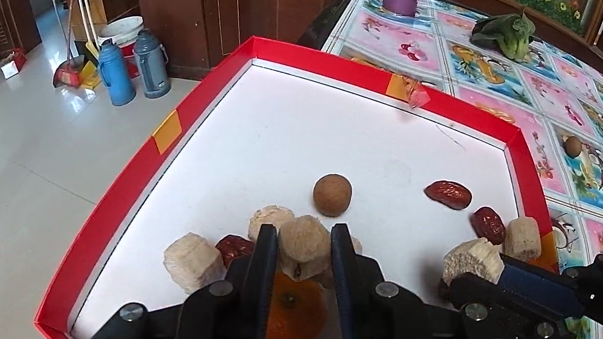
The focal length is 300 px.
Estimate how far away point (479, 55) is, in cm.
38.1
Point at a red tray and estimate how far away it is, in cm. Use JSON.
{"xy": [126, 179], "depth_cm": 13.8}
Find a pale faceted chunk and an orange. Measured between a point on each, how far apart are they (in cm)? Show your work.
Pale faceted chunk: at (302, 247), depth ≈ 11.3 cm
Orange: at (292, 311), depth ≈ 10.3 cm
Gap across the image ≈ 2.4 cm
Depth gap = 11.3 − 10.3 = 1.0 cm
Distance = √(gap across the image² + depth gap²) = √(2.4² + 1.0²) = 2.6 cm
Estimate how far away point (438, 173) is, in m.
0.200
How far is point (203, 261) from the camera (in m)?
0.116
